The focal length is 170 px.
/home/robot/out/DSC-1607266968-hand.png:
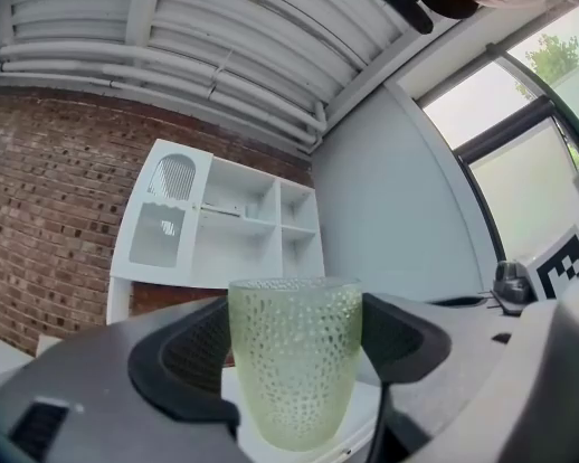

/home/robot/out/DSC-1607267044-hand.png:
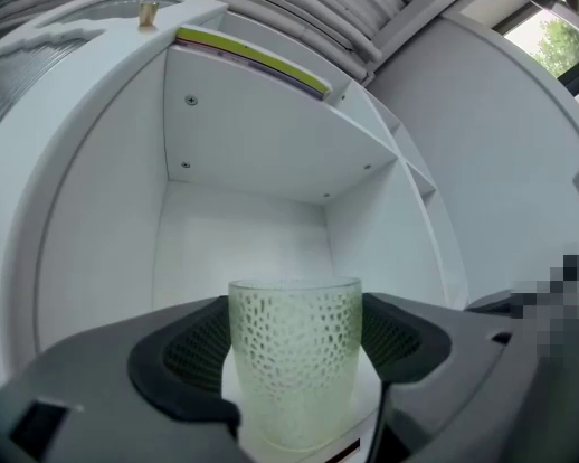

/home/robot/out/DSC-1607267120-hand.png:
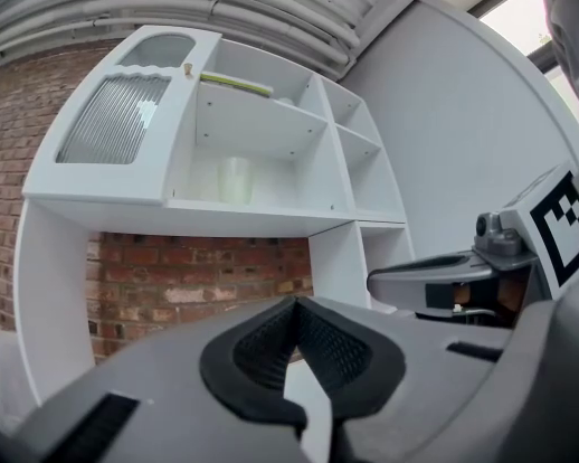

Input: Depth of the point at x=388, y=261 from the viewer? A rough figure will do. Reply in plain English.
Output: That's 2 ft.
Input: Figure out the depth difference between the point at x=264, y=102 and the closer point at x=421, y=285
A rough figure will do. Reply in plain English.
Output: It's 1 ft farther away.
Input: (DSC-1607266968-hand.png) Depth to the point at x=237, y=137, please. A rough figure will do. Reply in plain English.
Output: Depth: 4 ft.
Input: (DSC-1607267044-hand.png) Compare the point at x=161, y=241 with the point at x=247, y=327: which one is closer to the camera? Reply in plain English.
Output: Should be the point at x=247, y=327.
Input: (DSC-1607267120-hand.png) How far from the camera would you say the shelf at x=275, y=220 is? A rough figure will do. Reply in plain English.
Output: Depth: 1 ft.
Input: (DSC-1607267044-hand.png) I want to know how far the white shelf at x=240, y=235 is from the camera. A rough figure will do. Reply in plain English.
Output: Depth: 1 ft.
